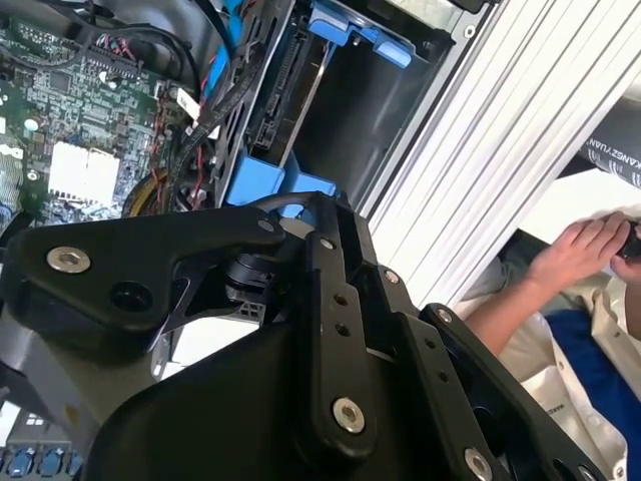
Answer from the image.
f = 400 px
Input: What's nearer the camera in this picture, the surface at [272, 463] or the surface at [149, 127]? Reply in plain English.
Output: Pretty sure it's the surface at [272, 463].
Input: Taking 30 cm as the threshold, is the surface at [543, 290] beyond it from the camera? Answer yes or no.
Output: Yes.
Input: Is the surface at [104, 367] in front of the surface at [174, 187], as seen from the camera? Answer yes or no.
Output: Yes.
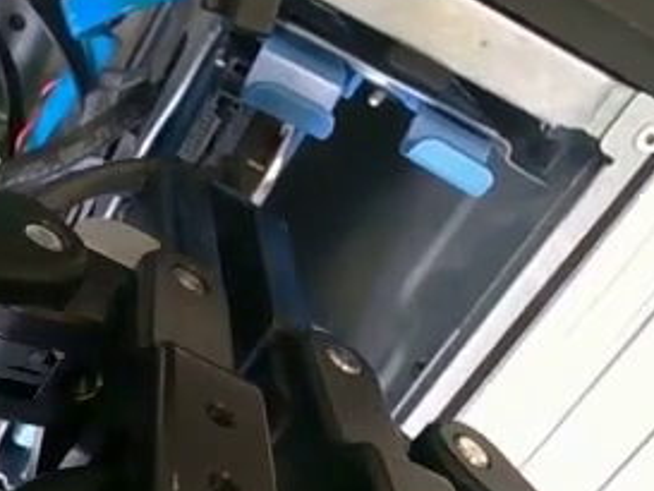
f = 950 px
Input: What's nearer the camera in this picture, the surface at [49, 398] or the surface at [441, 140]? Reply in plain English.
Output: Pretty sure it's the surface at [49, 398].
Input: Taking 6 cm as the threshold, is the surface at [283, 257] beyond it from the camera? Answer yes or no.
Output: Yes.
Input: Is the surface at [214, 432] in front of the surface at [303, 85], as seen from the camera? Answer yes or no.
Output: Yes.
